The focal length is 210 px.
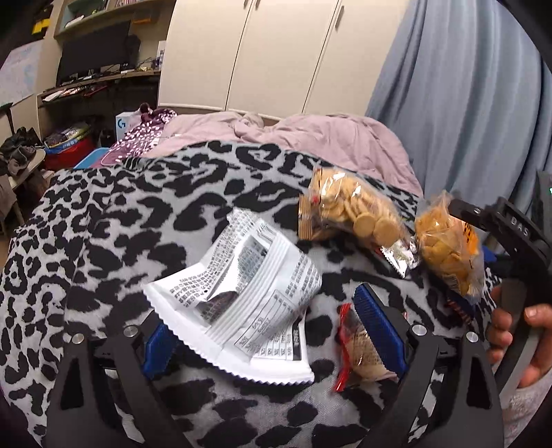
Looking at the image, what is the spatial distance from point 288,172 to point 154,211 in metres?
0.178

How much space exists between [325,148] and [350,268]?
0.721 m

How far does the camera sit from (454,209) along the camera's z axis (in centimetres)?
15.4

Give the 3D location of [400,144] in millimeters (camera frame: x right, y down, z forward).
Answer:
(679, -450, 941)

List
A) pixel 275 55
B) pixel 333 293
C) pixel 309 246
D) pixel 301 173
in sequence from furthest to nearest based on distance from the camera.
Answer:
pixel 275 55 > pixel 301 173 > pixel 309 246 > pixel 333 293

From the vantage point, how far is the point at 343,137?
0.784m

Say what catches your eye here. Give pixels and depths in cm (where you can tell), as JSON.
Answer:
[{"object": "leopard blanket", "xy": [104, 224], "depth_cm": 14.0}, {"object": "white packet", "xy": [238, 303]}, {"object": "round-biscuit bag", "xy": [348, 214], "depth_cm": 16.4}, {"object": "pink quilt", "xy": [328, 138], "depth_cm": 80.3}, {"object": "cracker bag", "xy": [445, 252], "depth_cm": 15.4}, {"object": "wardrobe", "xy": [259, 52], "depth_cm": 86.2}]

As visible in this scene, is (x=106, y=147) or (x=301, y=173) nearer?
(x=301, y=173)

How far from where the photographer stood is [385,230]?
157 millimetres

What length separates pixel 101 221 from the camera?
14.2 cm

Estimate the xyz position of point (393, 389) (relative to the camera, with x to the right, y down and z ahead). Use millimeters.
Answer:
(86, 118, 101)

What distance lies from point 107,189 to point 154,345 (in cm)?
29.1

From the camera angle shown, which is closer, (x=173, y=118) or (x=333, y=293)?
(x=333, y=293)

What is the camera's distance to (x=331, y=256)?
7.18 inches

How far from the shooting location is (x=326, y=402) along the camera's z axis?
0.305 feet

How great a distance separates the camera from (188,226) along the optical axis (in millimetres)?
167

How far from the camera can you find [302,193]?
24.6cm

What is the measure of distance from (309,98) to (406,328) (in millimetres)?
1281
